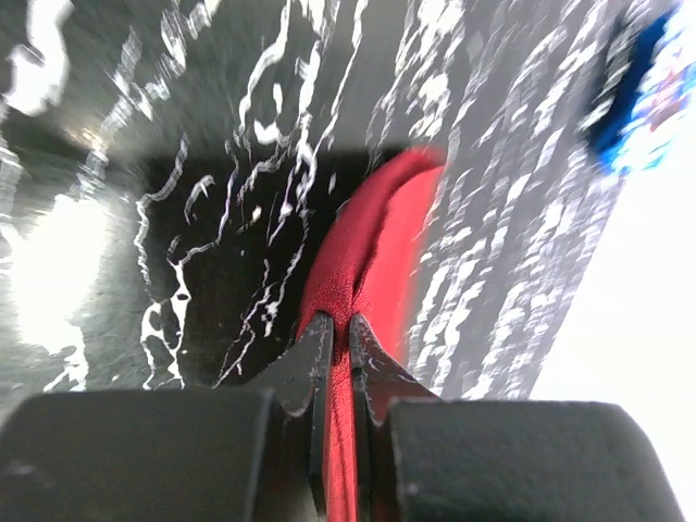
**Please tell me whether the spot at (48, 253) or the spot at (439, 77) is farther from the camera.**
spot at (439, 77)

**What's the depth of the spot at (290, 327) in this frame in millimetres? Digits only.**
314

**Camera distance of the spot at (436, 57) in millimetres? Digits only.**
313

**Distance of the spot at (390, 360) from the lens in millimetres? Digits only.**
97

**distance from camera to the spot at (598, 44) in millimetres? Digits only.**
473

**What distance separates the spot at (598, 44) from the spot at (48, 253) in millimetres? Digits only.**
561

